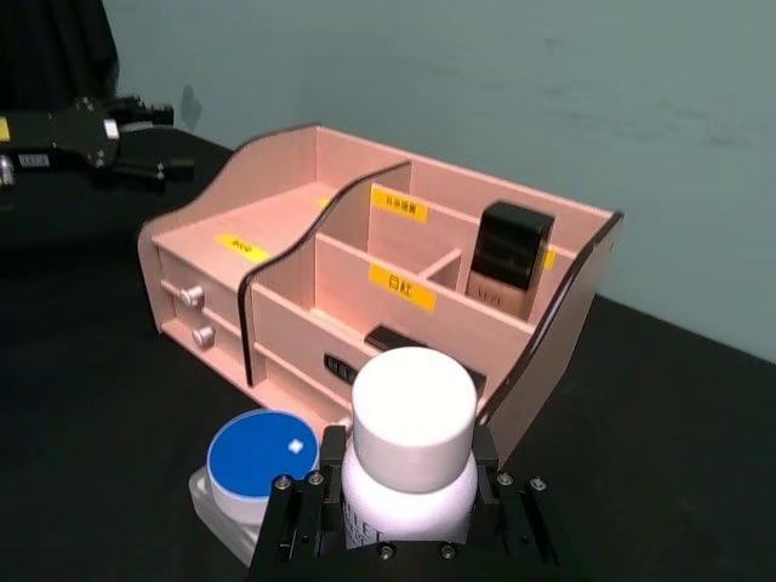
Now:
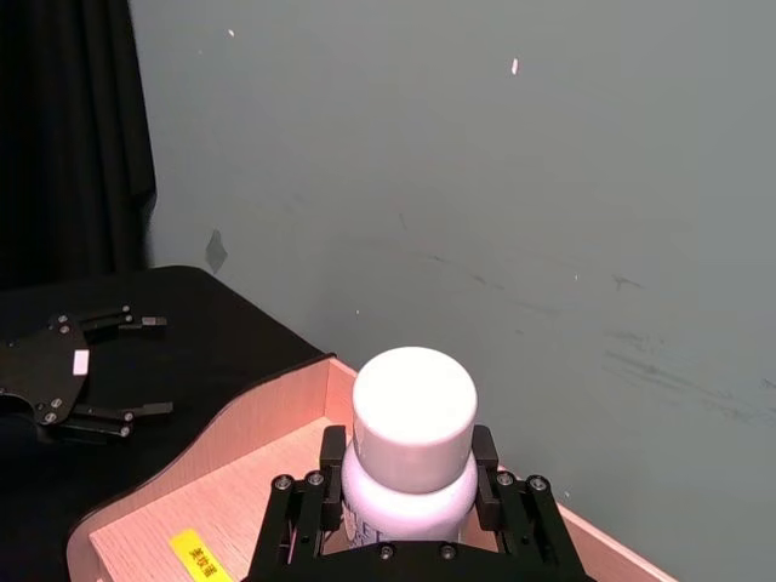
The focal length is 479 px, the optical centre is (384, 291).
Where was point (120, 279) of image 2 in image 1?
hidden
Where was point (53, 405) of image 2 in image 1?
[99, 155]
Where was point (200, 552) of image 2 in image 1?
[237, 242]
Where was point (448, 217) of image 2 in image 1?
[405, 17]
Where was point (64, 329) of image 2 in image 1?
[90, 108]
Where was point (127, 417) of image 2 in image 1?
[160, 167]
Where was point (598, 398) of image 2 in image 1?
[538, 154]
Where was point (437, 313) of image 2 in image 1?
[402, 113]
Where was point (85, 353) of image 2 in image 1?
[113, 122]
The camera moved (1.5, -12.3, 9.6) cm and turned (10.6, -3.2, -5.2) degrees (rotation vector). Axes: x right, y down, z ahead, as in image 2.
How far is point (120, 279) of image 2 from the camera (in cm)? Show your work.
In image 1: hidden, so can't triangulate
Estimated depth ≈ 75.5 cm
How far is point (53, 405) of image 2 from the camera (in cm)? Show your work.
In image 1: (99, 155)
Lens distortion: small
With the camera's turn undone = (99, 155) rotated by (-10.6, 3.2, 5.2) degrees = (152, 227)
Shift in y = 227 − 405 = -178 px
Pixels from centre = 227 − 291 = -64 px
Depth = (focal length × move down − pixels from centre × move ahead) / shift = (479 × (-12.3) − (-64) × 9.6) / (-178) = (-5891.7 − (-614.4)) / (-178) = -5277.3 / (-178) = 29.6 cm
